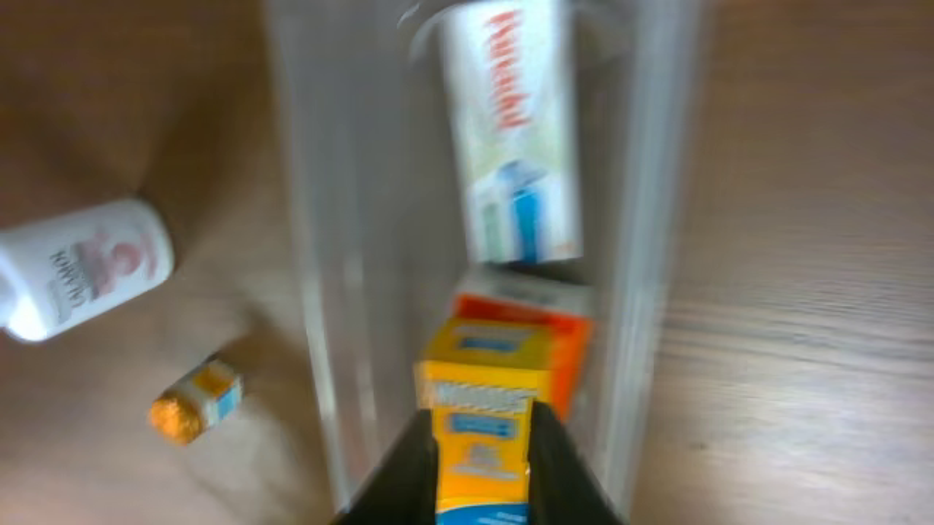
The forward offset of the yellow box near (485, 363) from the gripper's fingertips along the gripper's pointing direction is ten centimetres.
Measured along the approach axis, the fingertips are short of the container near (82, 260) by eighteen centimetres.
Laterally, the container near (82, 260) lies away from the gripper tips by twenty-two centimetres to the left.
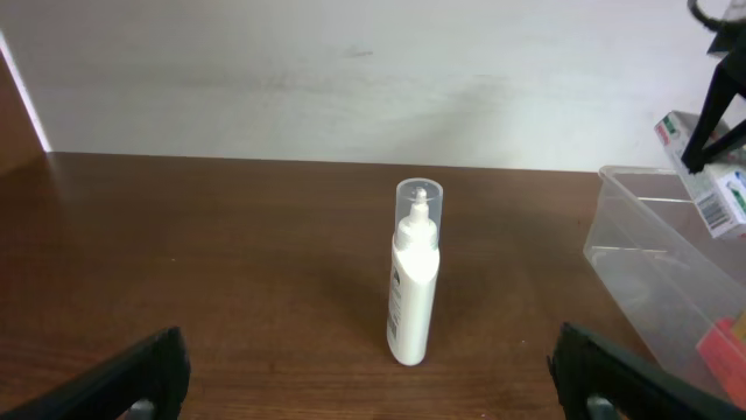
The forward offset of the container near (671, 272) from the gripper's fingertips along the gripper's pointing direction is sixteen centimetres.
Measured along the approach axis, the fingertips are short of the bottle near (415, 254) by fourteen centimetres.
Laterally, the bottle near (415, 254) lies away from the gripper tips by three centimetres to the right.
